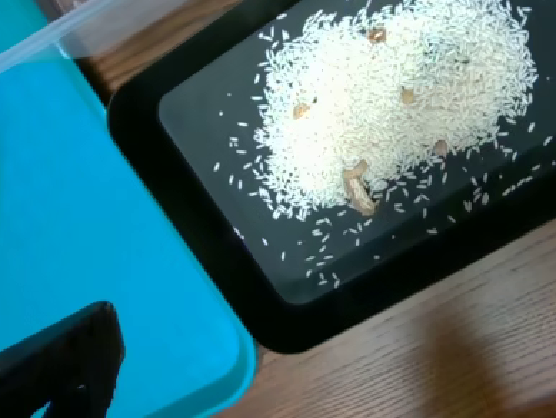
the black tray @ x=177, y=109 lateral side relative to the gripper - Left.
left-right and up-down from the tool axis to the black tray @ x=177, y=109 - Left 4.1 inches, down 0.9 inches.
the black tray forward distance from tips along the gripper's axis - 8.2 inches.
